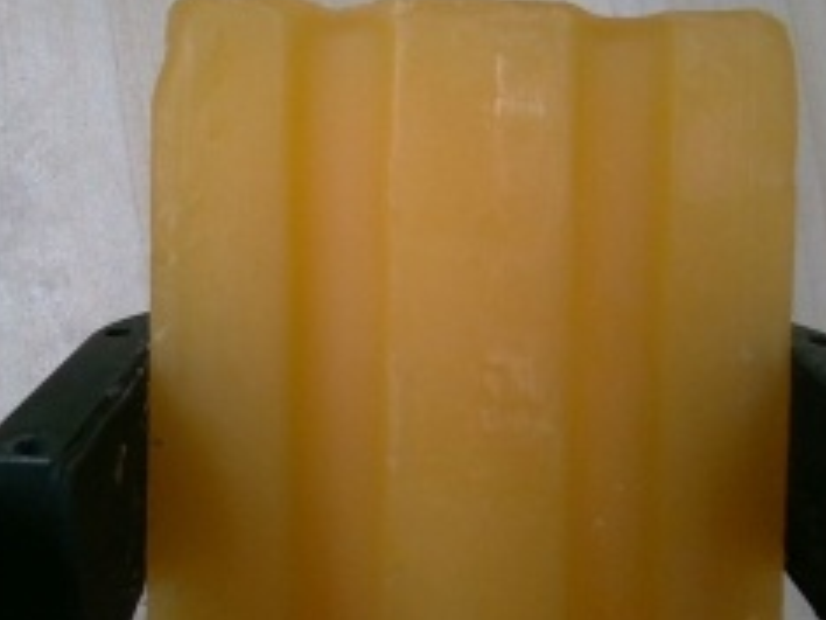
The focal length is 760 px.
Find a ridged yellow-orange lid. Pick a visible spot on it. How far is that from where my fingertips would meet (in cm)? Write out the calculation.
Where the fingertips would meet: pixel (440, 341), depth ~ 11.2 cm
Ridged yellow-orange lid: pixel (474, 366), depth ~ 7.5 cm
Ahead = object depth - fingertip depth = 7.5 - 11.2 = -3.7 cm
Right of the fingertips ~ 0.0 cm
Down from the fingertips ~ 0.0 cm
Distance = sqrt(ahead**2 + right**2 + down**2) = sqrt((-3.7)**2 + 0.0**2 + 0.0**2) = 3.7 cm
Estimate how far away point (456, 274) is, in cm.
7.5
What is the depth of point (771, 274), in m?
0.08
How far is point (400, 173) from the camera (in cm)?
7.5
